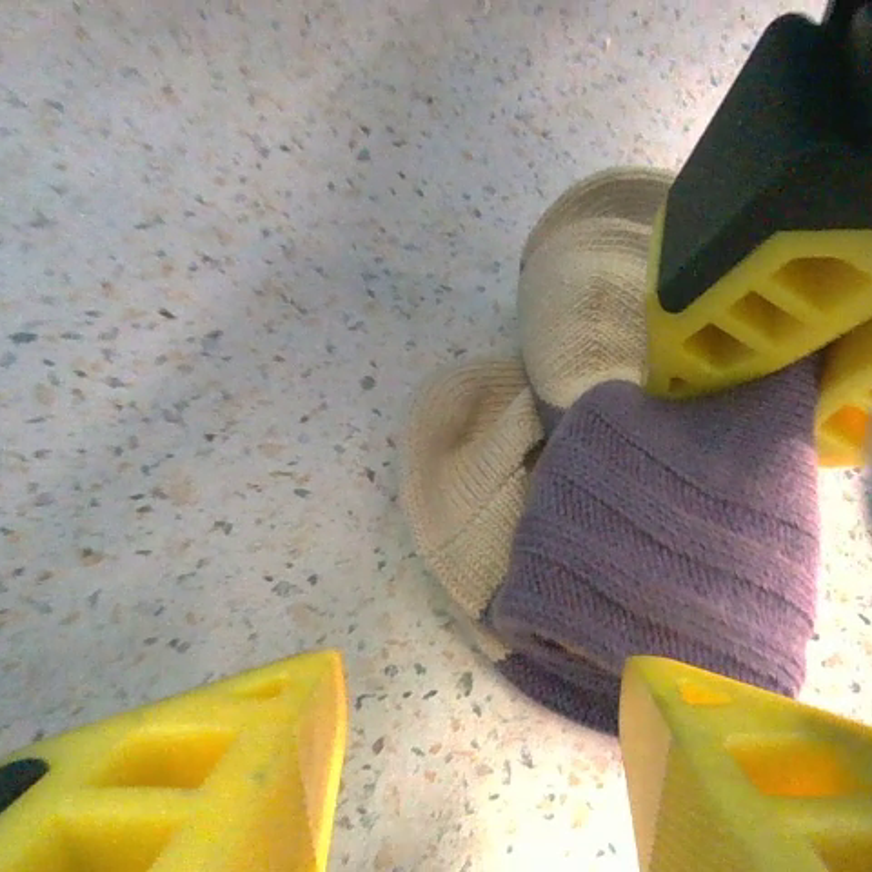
Prompt: For alignment with the purple knit sock located at (667, 540), would you move the gripper left or right?
Response: right

Prompt: Along the viewing direction, how far away is the purple knit sock located at (667, 540) (cm)? Just the number.
Response: 10.9

